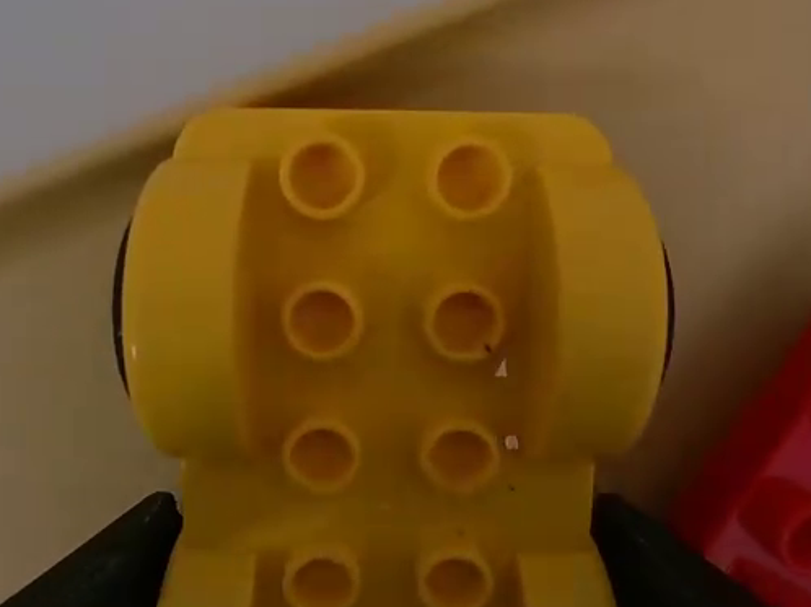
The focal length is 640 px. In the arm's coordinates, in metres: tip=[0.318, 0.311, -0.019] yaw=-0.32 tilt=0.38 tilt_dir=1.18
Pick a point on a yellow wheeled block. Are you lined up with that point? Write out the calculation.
Yellow wheeled block: at (390, 326)
Where the gripper would land: (382, 529)
Gap right in the image ≈ 0.000 m
Gap up in the image ≈ 0.033 m
Image right, in the arm's axes = (cos(yaw), sin(yaw)) = (cos(-0.32), sin(-0.32)) = (0.949, -0.315)
Image up, in the arm's axes = (-sin(yaw), cos(yaw)) = (0.315, 0.949)
Move = gap right × image right + gap up × image up = 0.000 × (0.949, -0.315) + 0.033 × (0.315, 0.949) = (0.010, 0.031) m
New position = tip + move = (0.318, 0.311) + (0.010, 0.031) = (0.328, 0.342) m
Length of the move = √(0.010² + 0.031²) = 0.033 m
Lined up (within 0.02 m)? 0.033 ≥ 0.02, so no
